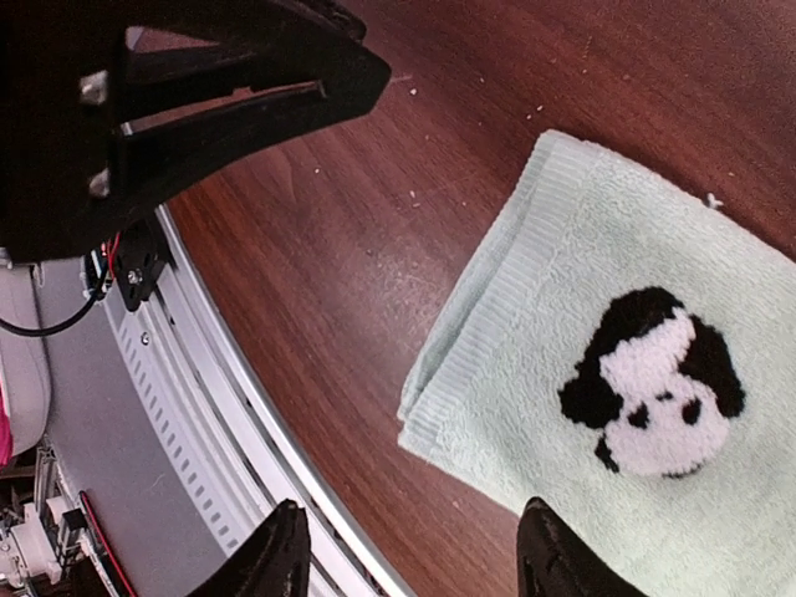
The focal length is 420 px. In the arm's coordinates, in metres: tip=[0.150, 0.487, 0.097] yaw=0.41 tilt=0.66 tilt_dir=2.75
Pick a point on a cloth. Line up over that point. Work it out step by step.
Cloth: at (603, 372)
Where the gripper would land: (491, 447)
Error right in the picture ≈ 0.040 m
Error up in the picture ≈ 0.029 m
Picture right, in the arm's axes = (cos(yaw), sin(yaw)) = (cos(0.41), sin(0.41)) = (0.917, 0.399)
Picture up, in the arm's axes = (-sin(yaw), cos(yaw)) = (-0.399, 0.917)
Move = error right × picture right + error up × picture up = 0.040 × (0.917, 0.399) + 0.029 × (-0.399, 0.917) = (0.025, 0.043) m
Target = tip + move = (0.150, 0.487) + (0.025, 0.043) = (0.175, 0.530) m
Distance to move = √(0.025² + 0.043²) = 0.050 m
Lined up before the move (within 0.02 m)? 0.050 ≥ 0.02, so no
